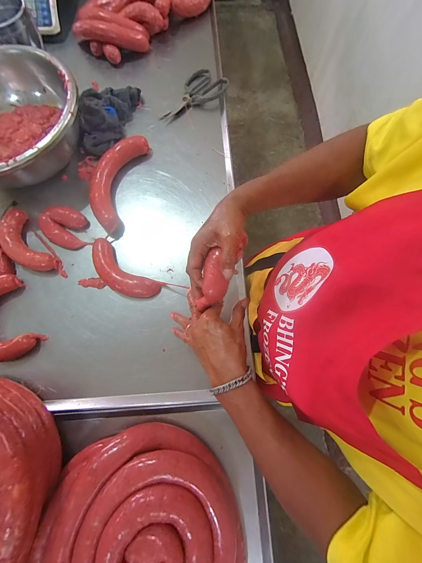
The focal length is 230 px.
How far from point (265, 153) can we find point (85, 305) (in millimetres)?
1557

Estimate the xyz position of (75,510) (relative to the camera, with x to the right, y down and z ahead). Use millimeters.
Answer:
(-197, 331, 332)

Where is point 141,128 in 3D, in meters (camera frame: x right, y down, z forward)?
(-0.183, -0.405, 0.606)

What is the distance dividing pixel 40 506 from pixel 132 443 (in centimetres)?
13.8

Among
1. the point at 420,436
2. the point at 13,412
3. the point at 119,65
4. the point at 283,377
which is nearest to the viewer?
the point at 420,436

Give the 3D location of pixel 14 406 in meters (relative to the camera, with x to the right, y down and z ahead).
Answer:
(-0.318, 0.202, 0.372)

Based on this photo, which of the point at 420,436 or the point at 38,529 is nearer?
the point at 420,436

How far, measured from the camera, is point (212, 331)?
0.32m

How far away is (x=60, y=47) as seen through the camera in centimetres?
69.1

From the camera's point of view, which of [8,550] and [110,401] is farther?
[110,401]

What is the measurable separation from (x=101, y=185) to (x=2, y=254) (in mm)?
255

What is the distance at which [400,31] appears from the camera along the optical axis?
2.629 feet

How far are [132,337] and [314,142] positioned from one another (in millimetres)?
1821

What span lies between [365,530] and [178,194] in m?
0.61

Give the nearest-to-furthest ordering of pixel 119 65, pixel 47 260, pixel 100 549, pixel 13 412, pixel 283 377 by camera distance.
1. pixel 283 377
2. pixel 100 549
3. pixel 13 412
4. pixel 47 260
5. pixel 119 65

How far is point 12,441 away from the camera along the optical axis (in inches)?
12.64

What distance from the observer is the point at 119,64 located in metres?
0.65

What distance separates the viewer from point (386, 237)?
19.5 cm

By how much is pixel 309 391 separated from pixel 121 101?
747mm

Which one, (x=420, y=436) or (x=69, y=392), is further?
(x=69, y=392)

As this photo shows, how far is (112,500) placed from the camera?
344mm

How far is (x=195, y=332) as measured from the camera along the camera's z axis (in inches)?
13.29

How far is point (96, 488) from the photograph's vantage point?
347 mm
